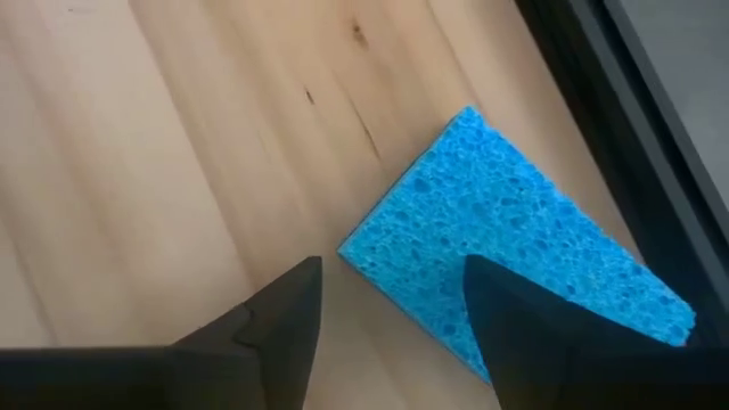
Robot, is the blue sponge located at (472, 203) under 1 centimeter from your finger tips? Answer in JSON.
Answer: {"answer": false}
